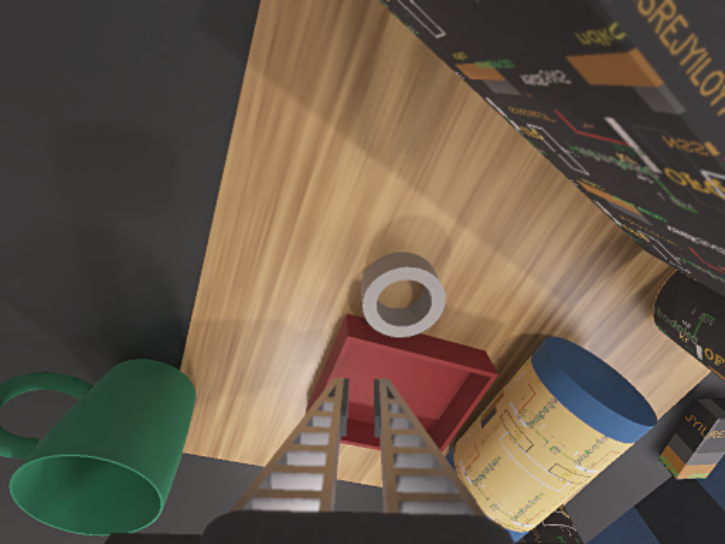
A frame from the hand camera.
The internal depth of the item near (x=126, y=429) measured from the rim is 0.065 meters.
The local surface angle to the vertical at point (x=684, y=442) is 0°.
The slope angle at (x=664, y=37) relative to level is 0°.
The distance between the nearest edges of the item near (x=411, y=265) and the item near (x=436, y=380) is 0.005 meters.
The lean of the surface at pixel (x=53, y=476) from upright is 3°.
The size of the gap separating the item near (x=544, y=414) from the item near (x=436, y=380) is 0.008 meters.
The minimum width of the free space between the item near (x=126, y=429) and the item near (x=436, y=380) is 0.074 meters.
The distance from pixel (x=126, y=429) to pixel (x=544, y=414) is 0.230 meters.
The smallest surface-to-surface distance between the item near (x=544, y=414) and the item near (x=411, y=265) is 0.071 meters.
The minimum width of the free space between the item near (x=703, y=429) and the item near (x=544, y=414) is 0.113 meters.
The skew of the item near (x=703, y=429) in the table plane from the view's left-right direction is 89°.
